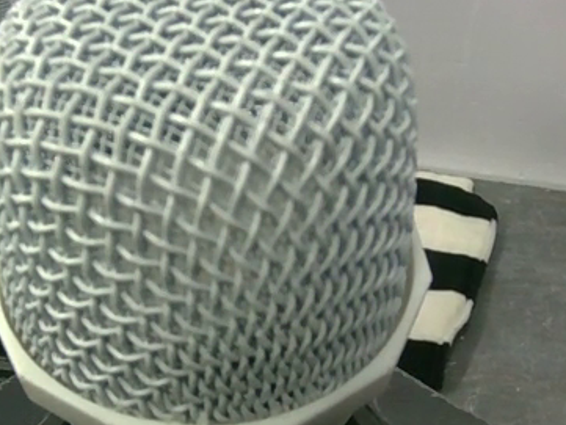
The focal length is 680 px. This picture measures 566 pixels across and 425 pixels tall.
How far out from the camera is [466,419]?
0.085 meters

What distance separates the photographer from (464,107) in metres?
0.727

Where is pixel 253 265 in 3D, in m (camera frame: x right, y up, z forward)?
(-0.003, -0.005, 0.065)

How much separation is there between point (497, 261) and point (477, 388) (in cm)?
14.4

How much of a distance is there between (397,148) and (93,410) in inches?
1.64

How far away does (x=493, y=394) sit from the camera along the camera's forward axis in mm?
504

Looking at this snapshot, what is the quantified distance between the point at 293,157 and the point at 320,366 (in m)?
0.023

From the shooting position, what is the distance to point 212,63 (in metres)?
0.063

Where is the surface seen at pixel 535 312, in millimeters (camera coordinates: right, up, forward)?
(201, -81, 560)

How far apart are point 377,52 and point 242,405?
0.126 ft

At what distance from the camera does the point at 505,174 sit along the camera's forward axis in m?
0.739

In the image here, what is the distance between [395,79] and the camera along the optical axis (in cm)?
7.1

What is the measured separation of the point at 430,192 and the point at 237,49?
0.605 m

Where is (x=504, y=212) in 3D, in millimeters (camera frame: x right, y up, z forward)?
(210, -1, 670)

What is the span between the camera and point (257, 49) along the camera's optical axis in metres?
0.064

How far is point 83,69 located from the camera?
6.3 centimetres

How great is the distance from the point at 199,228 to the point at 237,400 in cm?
1.9

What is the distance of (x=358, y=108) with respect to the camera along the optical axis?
0.218 feet
